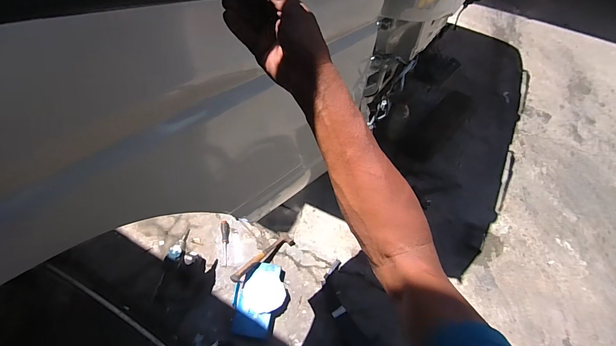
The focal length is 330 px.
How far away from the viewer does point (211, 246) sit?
5.023 feet

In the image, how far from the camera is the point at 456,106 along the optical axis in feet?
5.904

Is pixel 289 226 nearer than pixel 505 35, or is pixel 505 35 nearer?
pixel 289 226

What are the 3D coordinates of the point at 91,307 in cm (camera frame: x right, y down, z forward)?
(-89.2, 55.3, 134.0)

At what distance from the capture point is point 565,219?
158.3cm

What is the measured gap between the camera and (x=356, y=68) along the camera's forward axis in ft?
3.091

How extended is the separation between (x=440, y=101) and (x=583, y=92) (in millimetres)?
1090

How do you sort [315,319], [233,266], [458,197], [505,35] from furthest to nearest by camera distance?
[505,35]
[458,197]
[233,266]
[315,319]

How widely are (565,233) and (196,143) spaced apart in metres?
1.734

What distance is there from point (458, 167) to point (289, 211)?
0.930 meters

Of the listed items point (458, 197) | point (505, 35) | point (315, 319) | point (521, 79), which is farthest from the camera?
point (505, 35)

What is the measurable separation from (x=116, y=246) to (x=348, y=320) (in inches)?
42.05

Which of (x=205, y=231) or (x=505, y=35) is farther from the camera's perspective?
(x=505, y=35)

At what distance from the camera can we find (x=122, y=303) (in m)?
1.367

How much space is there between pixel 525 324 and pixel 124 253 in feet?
5.638

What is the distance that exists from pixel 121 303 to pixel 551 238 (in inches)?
76.73

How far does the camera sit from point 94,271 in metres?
1.406

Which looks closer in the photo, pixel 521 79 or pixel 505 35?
pixel 521 79

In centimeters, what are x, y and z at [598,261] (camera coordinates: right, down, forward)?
(127.4, 39.0, 142.8)

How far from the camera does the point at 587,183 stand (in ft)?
5.691

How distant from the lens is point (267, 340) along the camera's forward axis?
1.250 meters

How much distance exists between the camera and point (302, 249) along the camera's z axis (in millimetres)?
1532

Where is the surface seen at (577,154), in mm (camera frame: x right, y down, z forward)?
(1515, -105, 1831)
